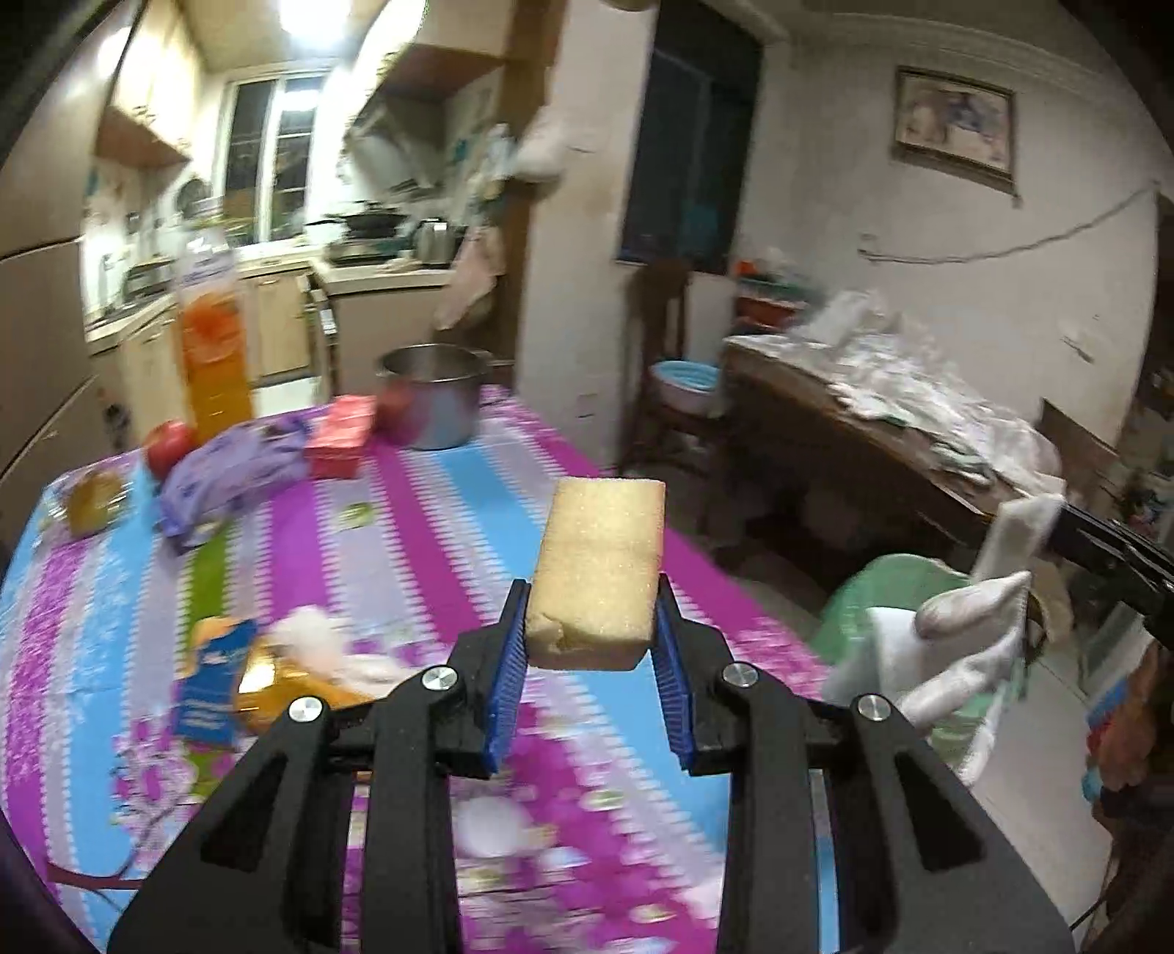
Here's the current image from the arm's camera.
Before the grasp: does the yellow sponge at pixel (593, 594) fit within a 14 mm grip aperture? No
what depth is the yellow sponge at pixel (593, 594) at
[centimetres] 10.5 cm
